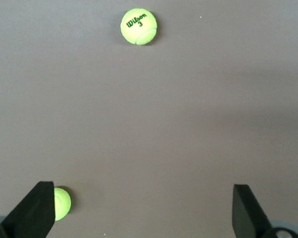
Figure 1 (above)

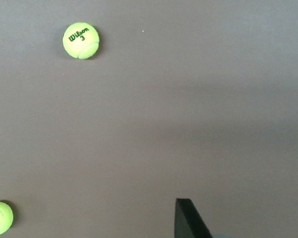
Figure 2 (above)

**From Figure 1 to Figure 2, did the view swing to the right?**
Yes

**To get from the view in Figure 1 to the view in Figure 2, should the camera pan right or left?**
Right

